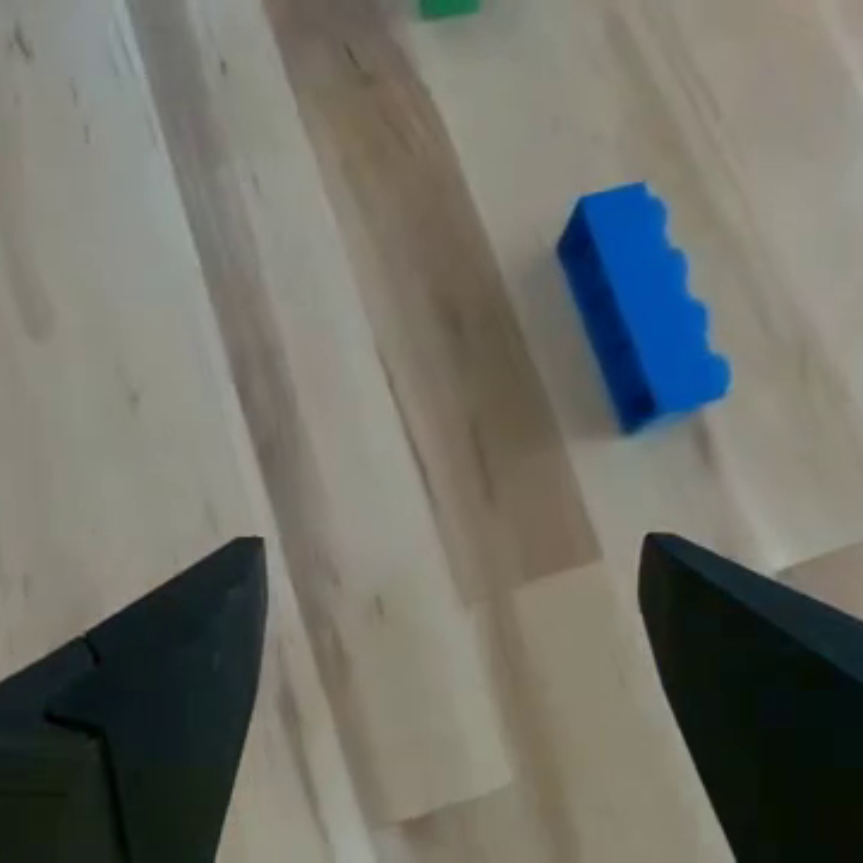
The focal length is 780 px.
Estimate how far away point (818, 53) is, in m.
0.26
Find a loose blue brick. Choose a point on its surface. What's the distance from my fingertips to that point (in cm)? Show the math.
Where the fingertips would meet: pixel (465, 566), depth ≈ 10.9 cm
Loose blue brick: pixel (643, 315), depth ≈ 20.6 cm
Forward = object depth − fingertip depth = 20.6 − 10.9 = 9.7 cm
Right of the fingertips ≈ 5.7 cm
Down from the fingertips ≈ -5.0 cm
Straight-line distance = √(forward² + right² + down²) = √(9.7² + 5.7² + (-5.0)²) = 12.3 cm
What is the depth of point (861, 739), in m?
0.06
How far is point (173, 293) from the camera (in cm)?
23.9
